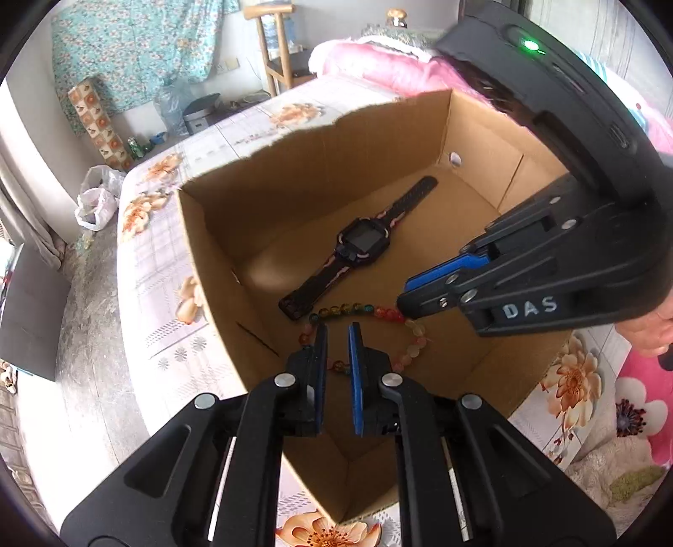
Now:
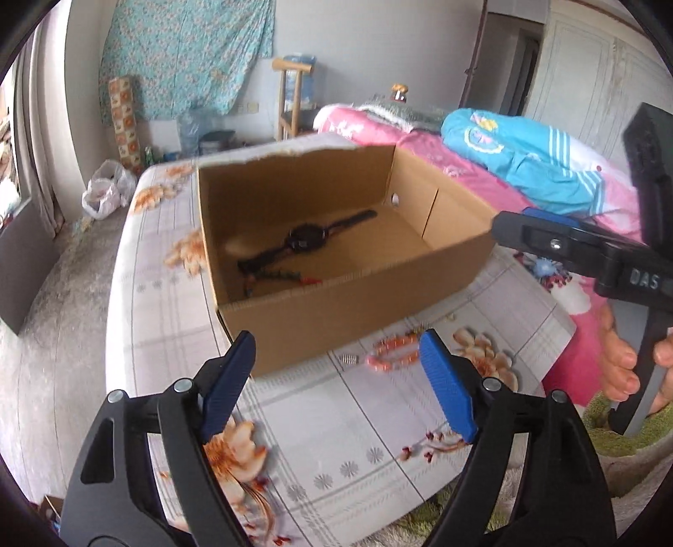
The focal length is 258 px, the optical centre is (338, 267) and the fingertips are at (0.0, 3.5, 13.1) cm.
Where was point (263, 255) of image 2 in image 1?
[309, 284]
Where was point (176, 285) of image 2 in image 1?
[204, 351]
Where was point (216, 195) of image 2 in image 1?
[220, 204]
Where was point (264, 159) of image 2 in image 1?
[277, 143]
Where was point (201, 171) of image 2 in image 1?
[186, 192]
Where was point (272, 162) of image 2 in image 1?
[289, 144]
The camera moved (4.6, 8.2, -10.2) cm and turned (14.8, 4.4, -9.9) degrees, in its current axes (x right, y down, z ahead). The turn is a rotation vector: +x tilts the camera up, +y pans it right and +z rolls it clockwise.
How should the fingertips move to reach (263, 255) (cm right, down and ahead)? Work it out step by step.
Same point in image 1: (309, 284)
Lens distortion: small
With the camera's turn undone = (309, 284) rotated by (-14.8, -4.4, 9.9) degrees = (278, 346)
Parallax in y = 346 - 255 = 91 px
Pixels from centre = 346 - 267 = 79 px
Depth = (focal length × move down - pixels from centre × move ahead) / parallax = (258 × 8.2 - 79 × (-10.2)) / 91 = (2115.6 - (-805.8)) / 91 = 2921.4 / 91 = 32.1 cm
Right of the camera ≈ -9.7 cm
Down from the camera ≈ -1.6 cm
From the fingertips = (right, down, depth) - fingertips = (-9.7, -1.6, 32.1) - (0.0, 3.5, 13.1) = (-9.7, -5.1, 19.0) cm
If I closed now, would that point be between the fingertips? no
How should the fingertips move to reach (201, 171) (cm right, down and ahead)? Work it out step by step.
Same point in image 1: (186, 192)
Lens distortion: too large to triangulate
Depth by eye ≈ 26.1 cm
Right of the camera ≈ -16.3 cm
Down from the camera ≈ -11.4 cm
From the fingertips = (right, down, depth) - fingertips = (-16.3, -11.4, 26.1) - (0.0, 3.5, 13.1) = (-16.3, -14.9, 13.0) cm
If I closed now, would that point be between the fingertips? no
